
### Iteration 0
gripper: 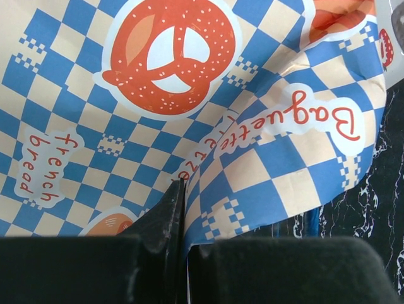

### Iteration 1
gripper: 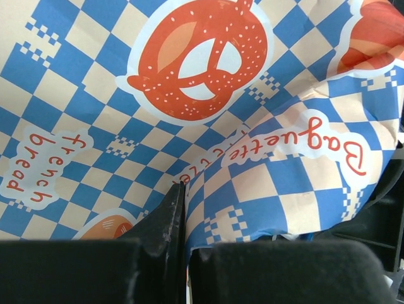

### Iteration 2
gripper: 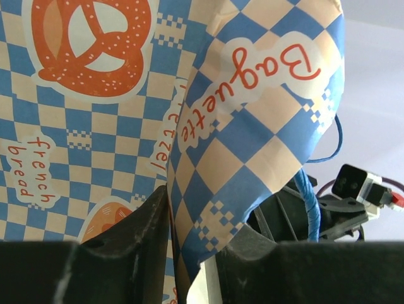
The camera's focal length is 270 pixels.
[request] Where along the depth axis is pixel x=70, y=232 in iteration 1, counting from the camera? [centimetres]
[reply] 16.3 centimetres from the camera.
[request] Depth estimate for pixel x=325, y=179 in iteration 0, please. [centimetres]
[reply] Looks like 8.6 centimetres.
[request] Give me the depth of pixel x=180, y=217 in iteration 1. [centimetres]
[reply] 9.8 centimetres from the camera.
